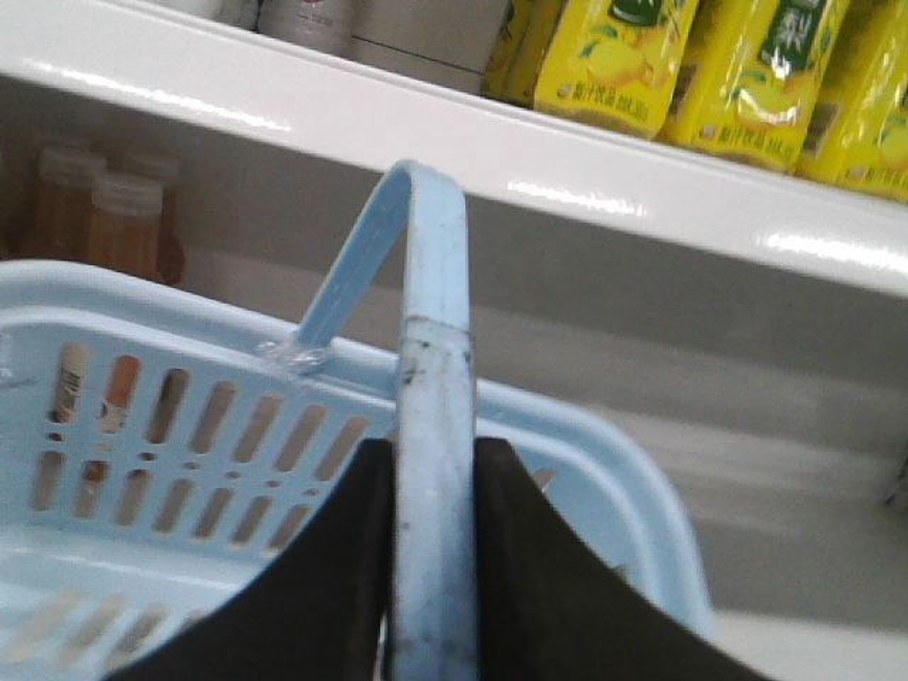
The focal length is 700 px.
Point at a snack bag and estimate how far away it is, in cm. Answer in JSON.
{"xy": [613, 60], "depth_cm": 28.1}
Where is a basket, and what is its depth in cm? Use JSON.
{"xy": [144, 511], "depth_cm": 31.3}
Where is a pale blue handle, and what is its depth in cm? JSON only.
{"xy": [414, 195], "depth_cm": 13.5}
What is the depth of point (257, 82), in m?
0.227
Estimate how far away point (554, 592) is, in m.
0.076
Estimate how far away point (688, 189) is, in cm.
26.7
